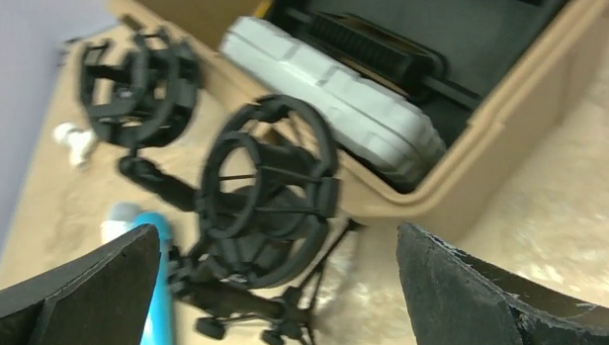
Depth of the spot at pixel <162, 85> from the viewer, in inches?
Answer: 11.6
What is the distance between the camera and the spot at pixel <172, 200>, in inches?
Answer: 14.0
From the camera's point of view, is the spot at pixel <127, 261> more than 10 inches away? Write 1 for yes and 0 for no.
Answer: 0
The spot at pixel <334, 231> closer than the spot at pixel <550, 9>? Write 1 for yes and 0 for no.
Answer: 0
What distance separates the spot at pixel <326, 169> from the camera, in inches?
Answer: 7.6
What distance is the spot at pixel <541, 103> from the camera at, in inches?
Answer: 11.0
what's the real distance the spot at pixel <326, 169> to the spot at pixel <334, 231>
I need it in inches.
Answer: 9.7
Could you work out the distance between the spot at pixel <127, 261> and the spot at pixel <162, 85>, in inches?
Answer: 8.3
